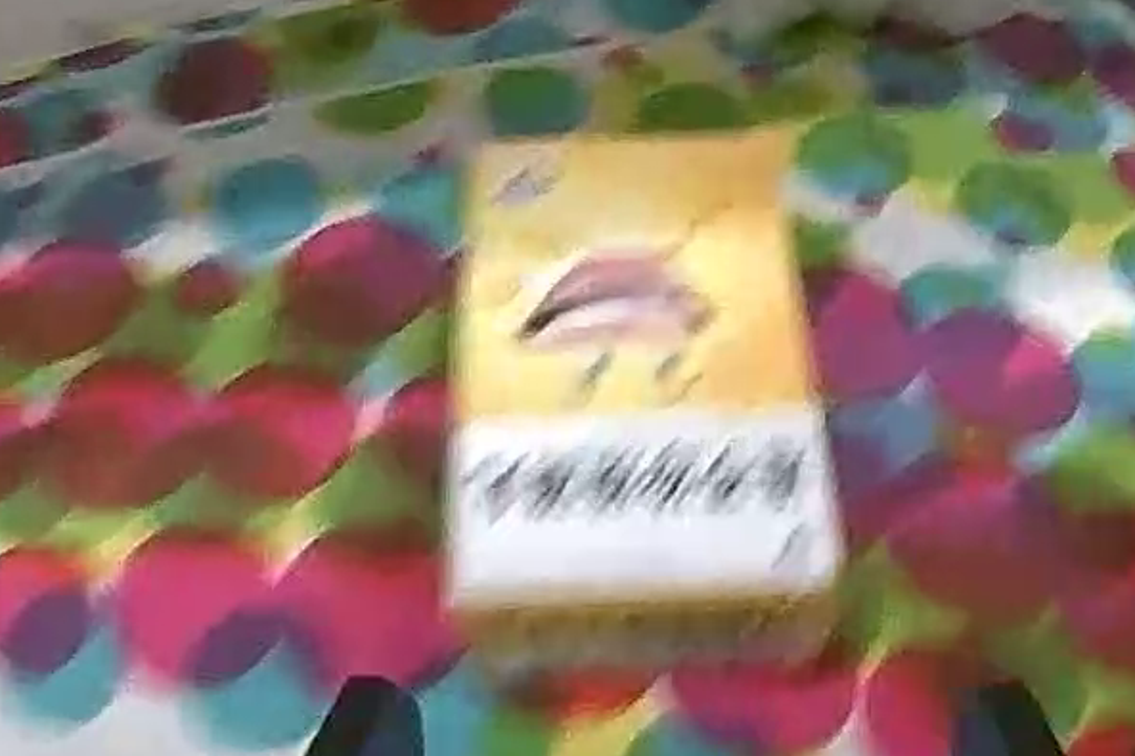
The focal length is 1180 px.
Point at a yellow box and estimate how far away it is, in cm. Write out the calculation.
Pixel: (644, 502)
Opposite edges: (455, 407), (818, 393)
Apparent span = sqrt((818 - 455)^2 + (407 - 393)^2) = 363 px
Physical span ≈ 5.1 cm
Depth = focal length * physical span / apparent span = 1180 * 5.1 / 363 = 16.6 cm
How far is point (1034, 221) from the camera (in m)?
0.23
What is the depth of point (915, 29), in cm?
26.6
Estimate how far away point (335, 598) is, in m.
0.18
